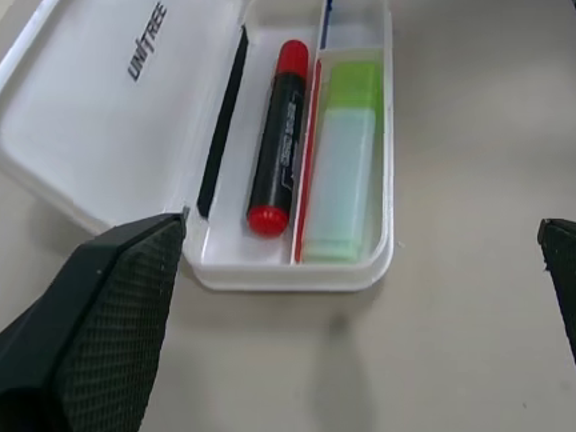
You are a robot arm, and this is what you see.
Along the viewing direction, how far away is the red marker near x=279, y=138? 23.2 cm
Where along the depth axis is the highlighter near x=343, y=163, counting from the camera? 21.8 cm
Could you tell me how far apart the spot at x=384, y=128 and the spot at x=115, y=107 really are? 10.8 cm
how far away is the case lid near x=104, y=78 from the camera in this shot 18.6 cm
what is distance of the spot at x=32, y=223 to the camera 27.6 cm
